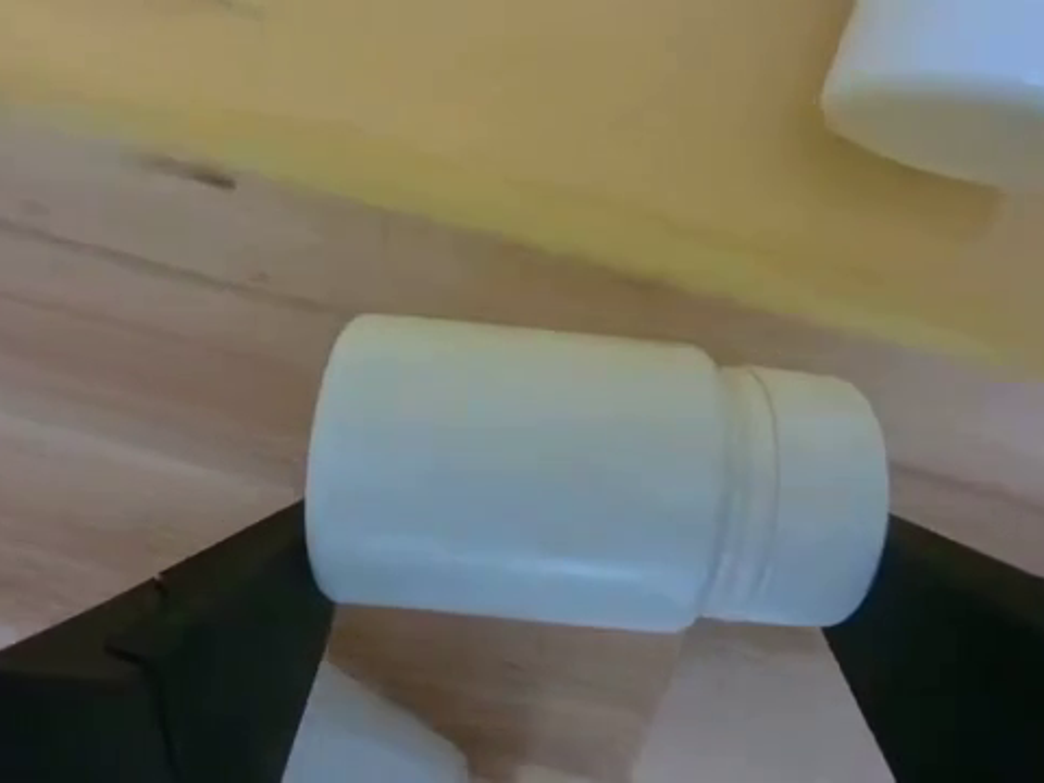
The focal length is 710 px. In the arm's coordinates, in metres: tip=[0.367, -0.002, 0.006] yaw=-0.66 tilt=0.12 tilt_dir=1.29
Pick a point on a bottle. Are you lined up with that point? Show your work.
Bottle: at (577, 479)
Spot straight below the gripper: (574, 515)
Error right in the picture ≈ -0.002 m
Error up in the picture ≈ 0.015 m
Picture right, in the arm's axes = (cos(yaw), sin(yaw)) = (cos(-0.66), sin(-0.66)) = (0.790, -0.613)
Picture up, in the arm's axes = (-sin(yaw), cos(yaw)) = (0.613, 0.790)
Move = error right × picture right + error up × picture up = -0.002 × (0.790, -0.613) + 0.015 × (0.613, 0.790) = (0.008, 0.013) m
Goal = tip + move = (0.367, -0.002) + (0.008, 0.013) = (0.375, 0.011) m
Length of the move = √(0.008² + 0.013²) = 0.015 m
Lined up (within 0.02 m)? 0.015 < 0.02, so yes
